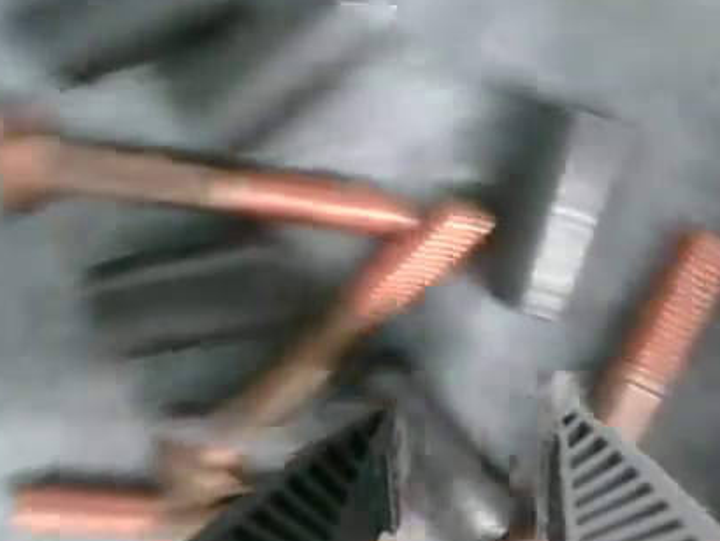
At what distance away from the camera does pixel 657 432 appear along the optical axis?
0.485 ft

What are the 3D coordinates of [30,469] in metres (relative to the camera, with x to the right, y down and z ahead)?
(-0.064, 0.039, 0.159)

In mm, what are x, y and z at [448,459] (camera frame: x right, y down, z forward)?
(17, 36, 150)

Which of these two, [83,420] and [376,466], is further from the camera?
[83,420]

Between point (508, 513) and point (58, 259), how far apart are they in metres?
0.098

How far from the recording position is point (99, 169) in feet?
0.474

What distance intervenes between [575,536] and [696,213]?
0.076 metres

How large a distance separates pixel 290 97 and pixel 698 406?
0.310 feet

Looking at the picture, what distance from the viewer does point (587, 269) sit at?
0.477ft

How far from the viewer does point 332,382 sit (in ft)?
0.496

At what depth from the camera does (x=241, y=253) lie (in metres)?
0.140

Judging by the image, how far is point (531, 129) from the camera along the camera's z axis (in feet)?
0.469

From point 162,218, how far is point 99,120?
0.067 ft

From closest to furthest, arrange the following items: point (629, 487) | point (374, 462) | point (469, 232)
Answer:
1. point (629, 487)
2. point (374, 462)
3. point (469, 232)

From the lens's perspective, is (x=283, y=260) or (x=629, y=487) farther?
(x=283, y=260)

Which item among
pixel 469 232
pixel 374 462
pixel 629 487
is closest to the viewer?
pixel 629 487

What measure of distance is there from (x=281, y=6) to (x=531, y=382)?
0.265 ft

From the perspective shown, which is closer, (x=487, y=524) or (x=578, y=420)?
(x=578, y=420)

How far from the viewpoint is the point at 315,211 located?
14.3cm

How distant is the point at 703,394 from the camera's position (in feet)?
0.480

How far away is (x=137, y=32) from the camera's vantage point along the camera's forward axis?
0.443ft

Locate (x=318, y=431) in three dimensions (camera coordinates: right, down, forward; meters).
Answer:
(-0.008, 0.031, 0.152)
